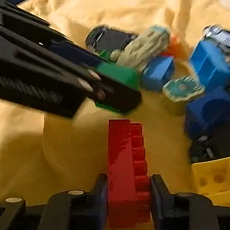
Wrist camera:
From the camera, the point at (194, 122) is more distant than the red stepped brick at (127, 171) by 6.0 centimetres.
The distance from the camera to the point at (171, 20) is 31.1 centimetres.
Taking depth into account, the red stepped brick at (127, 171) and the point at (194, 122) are 8.0 centimetres apart.
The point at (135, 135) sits 15.4 centimetres from the camera.
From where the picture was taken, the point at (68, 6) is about 38.0 centimetres away.
